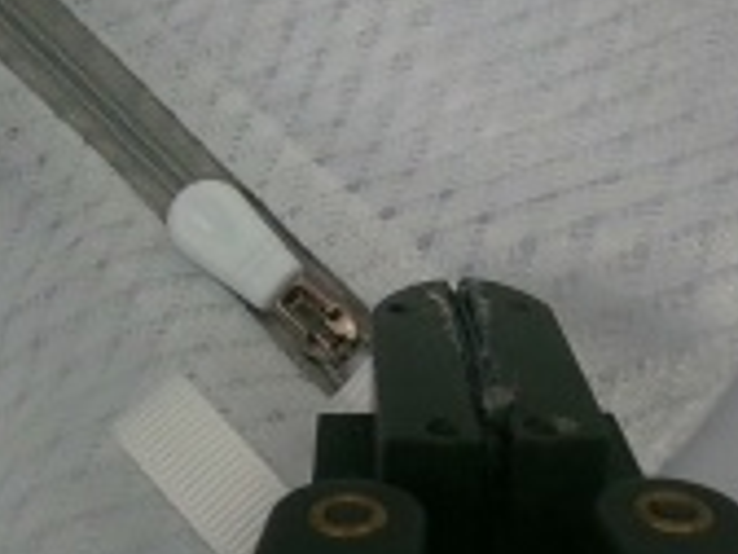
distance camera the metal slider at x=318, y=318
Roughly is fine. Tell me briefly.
Maybe 105 mm.
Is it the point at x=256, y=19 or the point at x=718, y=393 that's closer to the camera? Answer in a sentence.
The point at x=718, y=393 is closer.
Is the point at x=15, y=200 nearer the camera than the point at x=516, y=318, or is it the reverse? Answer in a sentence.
The point at x=516, y=318 is in front.
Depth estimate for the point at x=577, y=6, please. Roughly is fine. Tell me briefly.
Around 132 mm.
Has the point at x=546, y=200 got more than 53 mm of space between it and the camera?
yes
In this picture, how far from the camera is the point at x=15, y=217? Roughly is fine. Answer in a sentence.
It's about 141 mm away.
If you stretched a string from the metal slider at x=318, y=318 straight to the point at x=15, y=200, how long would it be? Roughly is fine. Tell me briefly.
Somewhere around 61 mm.
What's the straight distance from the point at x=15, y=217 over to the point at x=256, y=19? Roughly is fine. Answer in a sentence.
The distance is about 46 mm.
